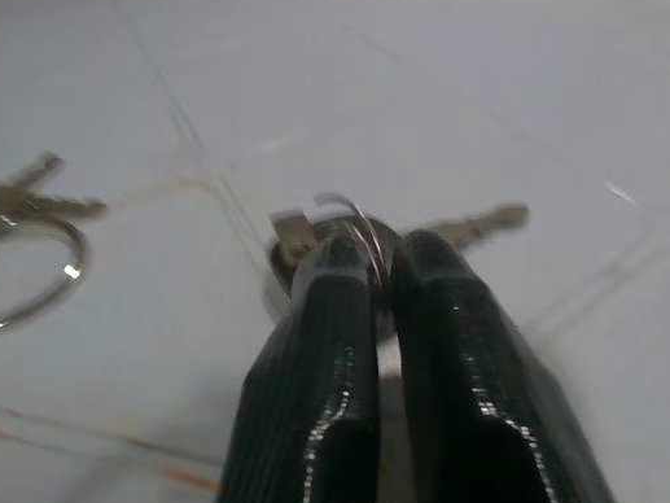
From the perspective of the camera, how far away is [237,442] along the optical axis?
66 millimetres

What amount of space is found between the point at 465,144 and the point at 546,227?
0.168 ft

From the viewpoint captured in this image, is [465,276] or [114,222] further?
[114,222]

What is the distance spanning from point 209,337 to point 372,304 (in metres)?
0.052

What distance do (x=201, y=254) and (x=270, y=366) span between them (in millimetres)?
74

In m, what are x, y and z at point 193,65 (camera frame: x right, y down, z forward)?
(-0.070, -0.092, 0.251)

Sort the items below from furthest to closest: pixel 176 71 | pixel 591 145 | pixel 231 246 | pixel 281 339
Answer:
pixel 176 71
pixel 591 145
pixel 231 246
pixel 281 339

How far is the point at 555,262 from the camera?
0.131 m

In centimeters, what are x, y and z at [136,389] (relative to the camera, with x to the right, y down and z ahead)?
(-4.0, 2.8, 10.7)

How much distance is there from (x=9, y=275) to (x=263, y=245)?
66 millimetres

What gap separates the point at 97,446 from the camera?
9.8 cm

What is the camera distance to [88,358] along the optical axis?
0.114 meters

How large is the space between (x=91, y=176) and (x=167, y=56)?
120 millimetres

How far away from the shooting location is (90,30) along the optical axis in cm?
30.8

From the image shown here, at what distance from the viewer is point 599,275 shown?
4.98 inches

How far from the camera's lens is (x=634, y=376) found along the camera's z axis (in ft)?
0.342

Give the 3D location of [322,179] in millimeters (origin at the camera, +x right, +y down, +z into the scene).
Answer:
(-4, -23, 164)

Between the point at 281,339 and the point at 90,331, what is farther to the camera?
the point at 90,331

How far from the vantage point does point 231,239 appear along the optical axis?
0.143 metres

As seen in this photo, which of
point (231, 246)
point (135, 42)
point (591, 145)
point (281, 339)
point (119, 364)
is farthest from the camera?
point (135, 42)

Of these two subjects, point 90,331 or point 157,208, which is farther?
point 157,208

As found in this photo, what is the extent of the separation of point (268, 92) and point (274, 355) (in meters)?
0.172

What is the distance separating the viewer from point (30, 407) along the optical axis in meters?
0.105
